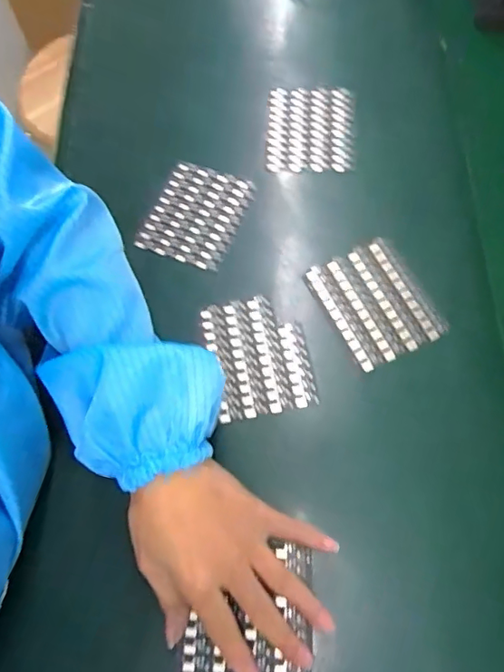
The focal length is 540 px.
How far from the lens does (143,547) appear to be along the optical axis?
1.123 ft

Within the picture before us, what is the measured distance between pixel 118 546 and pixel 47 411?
108 millimetres

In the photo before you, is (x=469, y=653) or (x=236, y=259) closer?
(x=469, y=653)

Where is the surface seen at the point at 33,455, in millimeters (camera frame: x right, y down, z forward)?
(-148, 81, 361)

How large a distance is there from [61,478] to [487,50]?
0.555m

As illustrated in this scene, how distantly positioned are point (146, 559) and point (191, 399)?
0.357 ft

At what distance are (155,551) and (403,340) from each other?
0.241 meters

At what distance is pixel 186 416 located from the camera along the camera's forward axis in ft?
1.113

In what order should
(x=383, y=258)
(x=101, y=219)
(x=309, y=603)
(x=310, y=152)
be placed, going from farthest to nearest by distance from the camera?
(x=310, y=152) → (x=383, y=258) → (x=101, y=219) → (x=309, y=603)

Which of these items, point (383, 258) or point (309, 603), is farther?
point (383, 258)

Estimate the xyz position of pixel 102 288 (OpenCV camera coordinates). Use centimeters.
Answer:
(-9.8, -3.0, 35.5)

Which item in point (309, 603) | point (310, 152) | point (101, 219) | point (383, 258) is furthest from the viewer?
point (310, 152)

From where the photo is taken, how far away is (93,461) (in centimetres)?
33.7

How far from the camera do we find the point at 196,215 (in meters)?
0.487

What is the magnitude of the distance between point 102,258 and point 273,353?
148mm

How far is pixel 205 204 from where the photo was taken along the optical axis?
0.492m

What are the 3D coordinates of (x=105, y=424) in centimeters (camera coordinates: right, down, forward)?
(-9.1, 5.5, 33.2)

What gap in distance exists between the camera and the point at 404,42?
0.554m

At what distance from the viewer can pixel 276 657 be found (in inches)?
13.39

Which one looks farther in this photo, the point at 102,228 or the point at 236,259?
the point at 236,259

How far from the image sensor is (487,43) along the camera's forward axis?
0.546 m

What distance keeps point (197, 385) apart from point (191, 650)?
175 mm

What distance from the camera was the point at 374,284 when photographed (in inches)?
17.54
